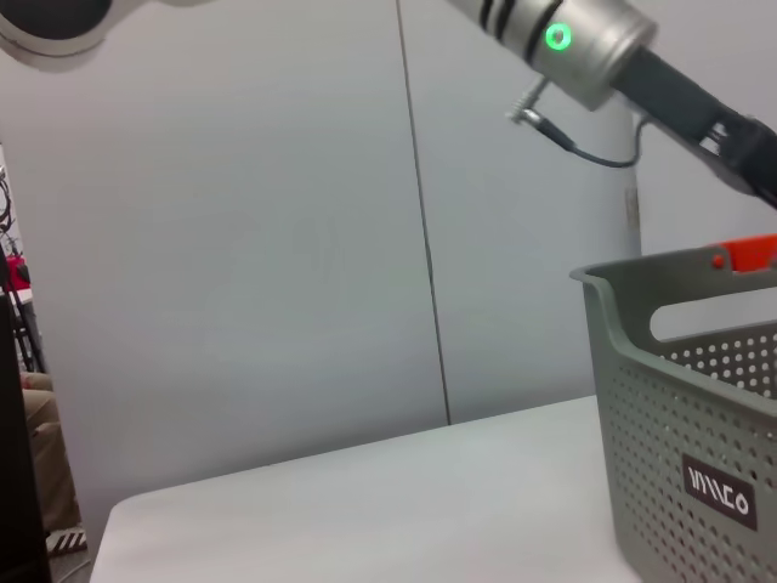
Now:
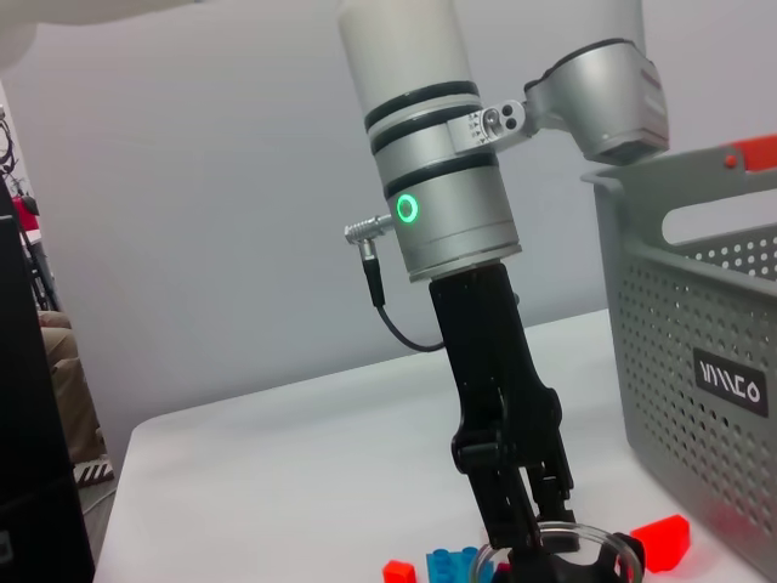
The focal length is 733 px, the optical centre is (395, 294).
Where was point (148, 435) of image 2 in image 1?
[127, 514]
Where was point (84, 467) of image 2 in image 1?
[59, 535]
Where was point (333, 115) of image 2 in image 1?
[329, 197]
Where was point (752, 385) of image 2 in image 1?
[740, 497]
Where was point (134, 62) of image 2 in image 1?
[137, 141]
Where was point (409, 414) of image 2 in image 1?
[395, 501]
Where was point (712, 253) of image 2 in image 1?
[699, 350]
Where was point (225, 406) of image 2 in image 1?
[207, 485]
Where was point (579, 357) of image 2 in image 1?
[568, 446]
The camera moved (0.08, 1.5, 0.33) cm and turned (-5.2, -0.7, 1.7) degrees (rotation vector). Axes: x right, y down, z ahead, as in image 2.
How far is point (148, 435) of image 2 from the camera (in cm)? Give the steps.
Same point in image 1: (127, 514)
Lens distortion: small
Without the rotation = (127, 514) rotated by (5.2, 0.7, -1.7) degrees = (149, 450)
Disparity in y = 450 - 435 = 15 px
Pixels from centre = 450 - 294 = 156 px
Depth = (focal length * move down - pixels from centre * move ahead) / disparity = (733 * 1.5 - 156 * 0.33) / 15 = (1099.5 - 51.48) / 15 = 1048.02 / 15 = 69.9 cm
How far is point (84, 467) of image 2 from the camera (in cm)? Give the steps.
Same point in image 1: (59, 535)
Lens distortion: small
Without the rotation = (59, 535) rotated by (5.2, 0.7, -1.7) degrees = (84, 471)
Disparity in y = 471 - 467 = 4 px, too small to triangulate
Depth: about 221.5 cm
